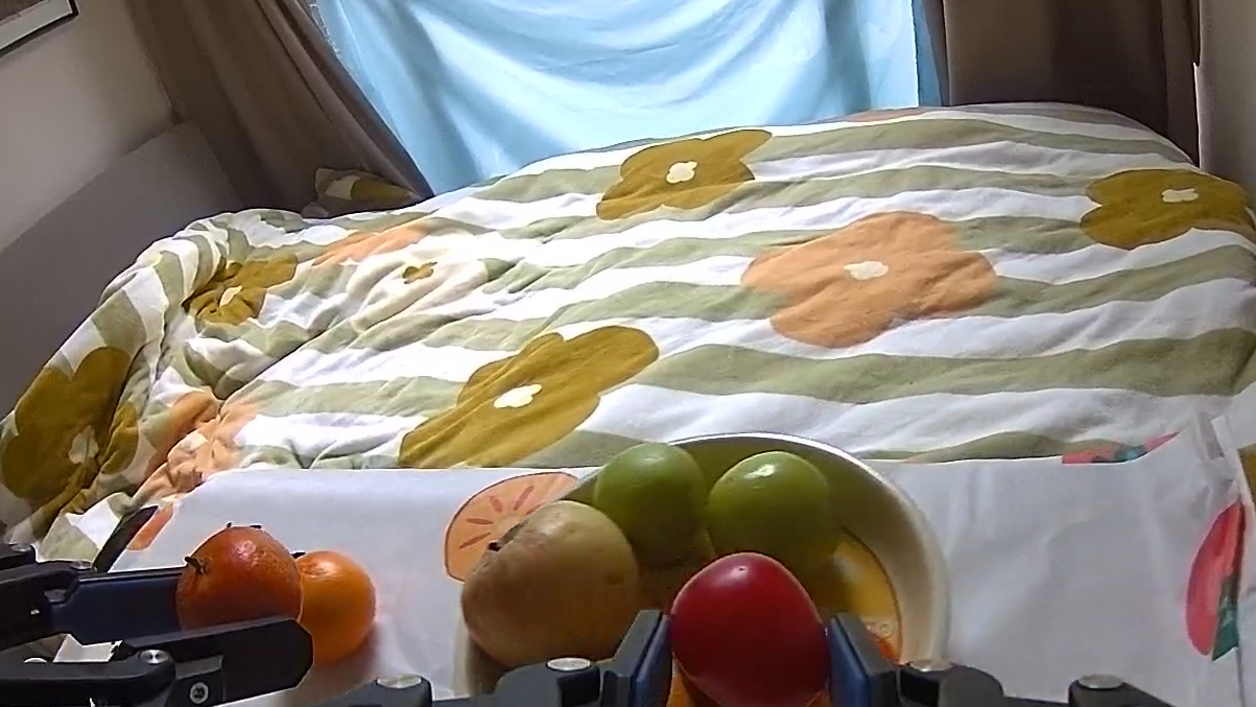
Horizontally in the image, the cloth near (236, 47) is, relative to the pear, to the left.
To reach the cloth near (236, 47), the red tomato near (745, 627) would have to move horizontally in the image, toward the left.
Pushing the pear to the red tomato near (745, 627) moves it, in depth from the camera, closer
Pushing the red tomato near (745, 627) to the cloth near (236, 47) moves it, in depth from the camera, farther
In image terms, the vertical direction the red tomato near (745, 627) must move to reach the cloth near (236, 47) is up.
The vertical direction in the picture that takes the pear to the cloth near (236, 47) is up.
